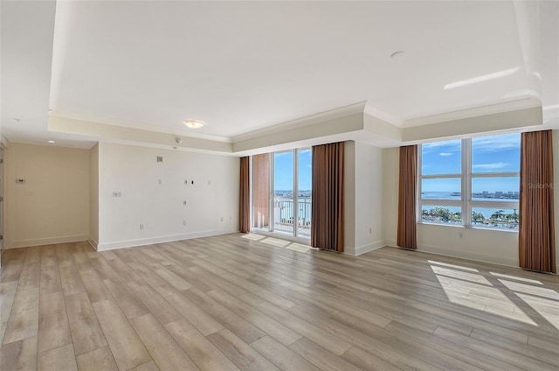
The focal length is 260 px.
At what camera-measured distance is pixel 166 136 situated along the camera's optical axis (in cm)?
591

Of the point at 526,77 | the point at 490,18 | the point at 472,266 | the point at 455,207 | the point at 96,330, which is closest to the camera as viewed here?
the point at 490,18

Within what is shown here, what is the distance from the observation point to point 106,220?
18.4 ft

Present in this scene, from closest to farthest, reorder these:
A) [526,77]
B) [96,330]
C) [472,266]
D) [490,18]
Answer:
1. [490,18]
2. [96,330]
3. [526,77]
4. [472,266]

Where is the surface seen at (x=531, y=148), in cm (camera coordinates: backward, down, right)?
(-429, -62, 418)

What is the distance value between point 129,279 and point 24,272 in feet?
6.03

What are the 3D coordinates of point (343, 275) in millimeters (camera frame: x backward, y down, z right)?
(-4031, 1394, 1000)

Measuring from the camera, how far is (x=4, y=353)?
2104 millimetres

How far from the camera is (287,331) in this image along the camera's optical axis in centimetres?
245

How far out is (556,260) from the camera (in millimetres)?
4117

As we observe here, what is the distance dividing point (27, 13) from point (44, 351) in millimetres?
2504

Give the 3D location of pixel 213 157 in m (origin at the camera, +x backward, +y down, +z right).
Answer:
(-7.45, -0.82, -1.90)

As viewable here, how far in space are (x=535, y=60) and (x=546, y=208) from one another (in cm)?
296

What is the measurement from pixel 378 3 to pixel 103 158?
230 inches

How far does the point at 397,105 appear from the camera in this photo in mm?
4238

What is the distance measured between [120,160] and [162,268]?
9.45 ft

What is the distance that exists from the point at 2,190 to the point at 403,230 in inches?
347

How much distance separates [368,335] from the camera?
7.79 feet

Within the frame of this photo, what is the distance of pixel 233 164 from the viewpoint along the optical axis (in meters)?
7.91

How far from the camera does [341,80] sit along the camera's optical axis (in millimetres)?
3316

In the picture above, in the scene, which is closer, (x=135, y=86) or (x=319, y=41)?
(x=319, y=41)

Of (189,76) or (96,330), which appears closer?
(96,330)

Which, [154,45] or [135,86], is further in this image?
[135,86]
